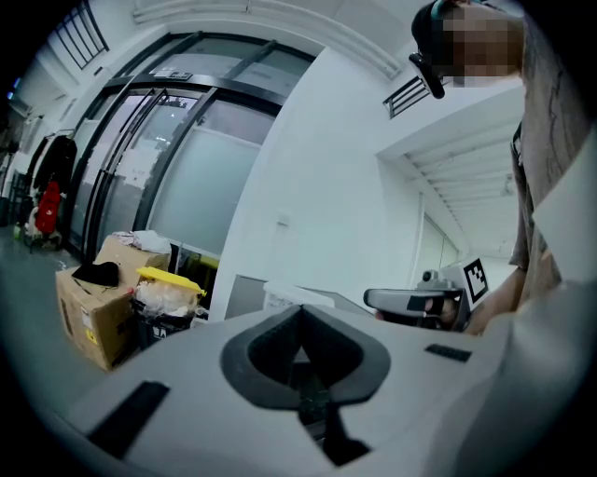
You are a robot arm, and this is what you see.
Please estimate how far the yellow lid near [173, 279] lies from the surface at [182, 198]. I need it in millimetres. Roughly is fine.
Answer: 929 mm
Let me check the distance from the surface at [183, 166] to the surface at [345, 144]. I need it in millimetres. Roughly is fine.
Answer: 1680 mm
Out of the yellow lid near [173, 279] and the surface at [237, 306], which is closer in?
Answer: The surface at [237, 306]
